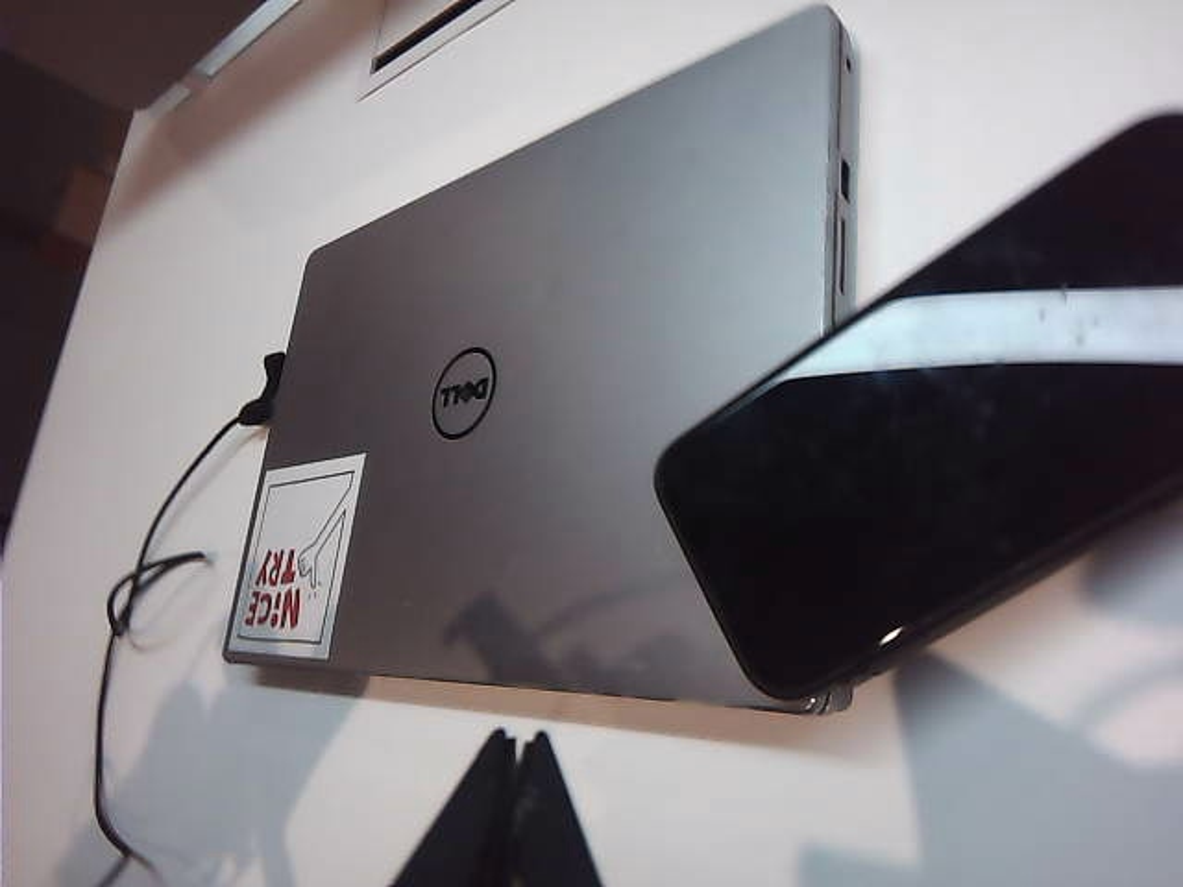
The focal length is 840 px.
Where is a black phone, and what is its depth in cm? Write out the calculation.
Pixel: (987, 416)
Endpoints: (894, 291), (1072, 554)
Size in the image = sqrt((1072 - 894)^2 + (554 - 291)^2) = 318 px
Physical size: about 8.0 cm
Depth = focal length * physical size / size in the image = 840 * 8.0 / 318 = 21.1 cm
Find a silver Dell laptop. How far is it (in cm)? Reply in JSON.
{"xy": [503, 350], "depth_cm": 33.9}
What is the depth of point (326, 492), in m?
0.396
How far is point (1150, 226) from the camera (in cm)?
19.5
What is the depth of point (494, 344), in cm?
34.3
